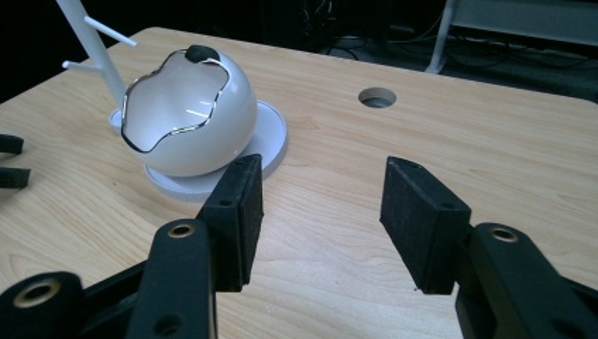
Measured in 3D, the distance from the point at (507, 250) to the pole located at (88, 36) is 16.5 in.
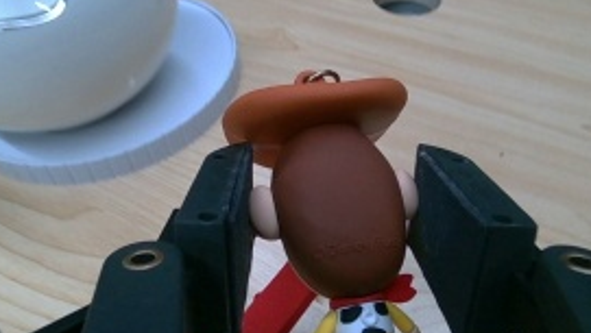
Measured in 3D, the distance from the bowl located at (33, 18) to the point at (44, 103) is 1.6 in.
